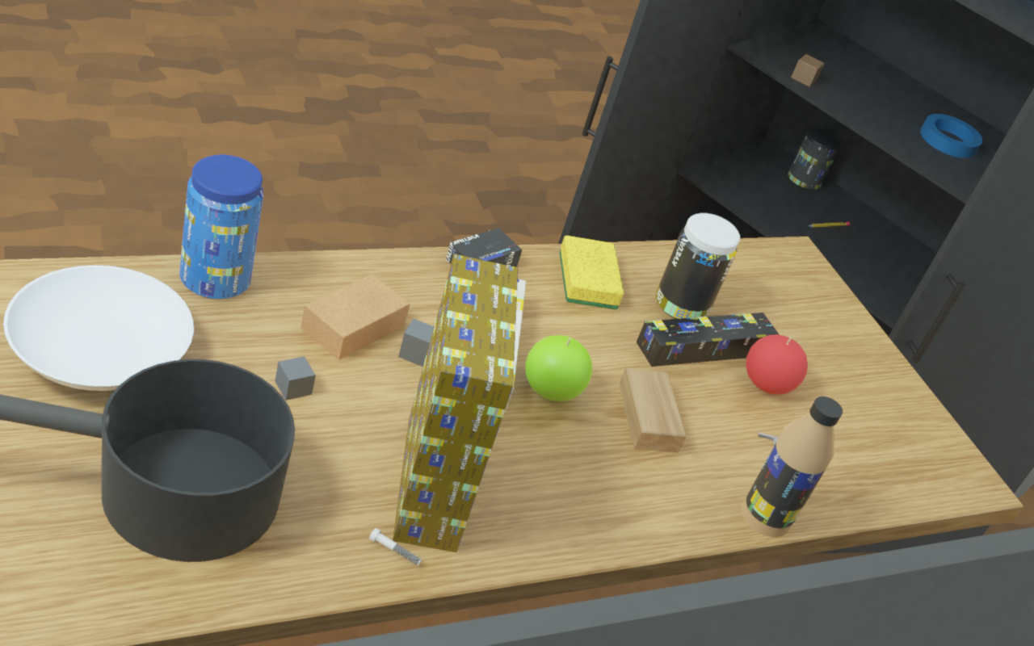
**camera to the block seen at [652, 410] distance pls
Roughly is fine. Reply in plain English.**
Looks like 1.4m.

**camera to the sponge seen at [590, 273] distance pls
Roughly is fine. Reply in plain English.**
Looks like 1.6m.

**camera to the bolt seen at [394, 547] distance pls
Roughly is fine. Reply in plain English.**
Looks like 1.2m.

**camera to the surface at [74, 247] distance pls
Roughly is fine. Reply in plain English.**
Looks like 2.4m.

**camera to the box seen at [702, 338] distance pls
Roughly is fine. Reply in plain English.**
Looks like 1.5m.

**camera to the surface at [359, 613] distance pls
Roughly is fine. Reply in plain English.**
Looks like 1.1m.

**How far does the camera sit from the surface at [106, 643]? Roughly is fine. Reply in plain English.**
About 1.0m.

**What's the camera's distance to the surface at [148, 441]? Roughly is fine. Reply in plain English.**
It's roughly 1.2m from the lens.

